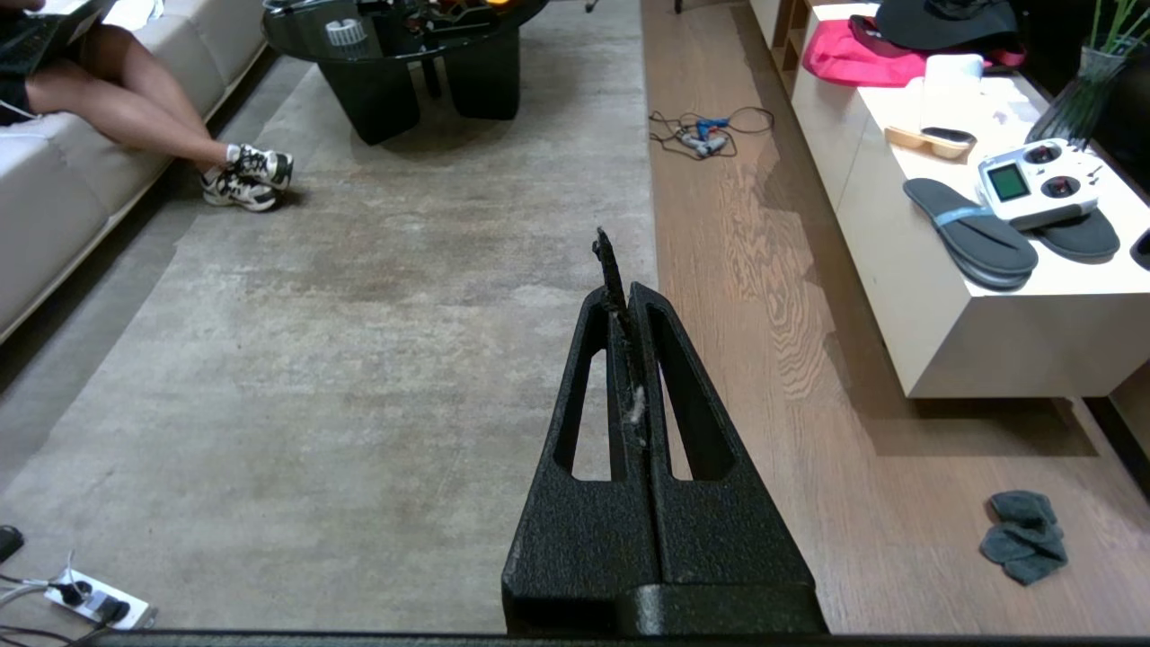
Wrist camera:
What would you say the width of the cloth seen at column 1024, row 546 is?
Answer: Just about 134 mm.
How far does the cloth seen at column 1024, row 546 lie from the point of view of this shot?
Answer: 1018 mm.
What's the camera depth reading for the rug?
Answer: 1234 mm or so.
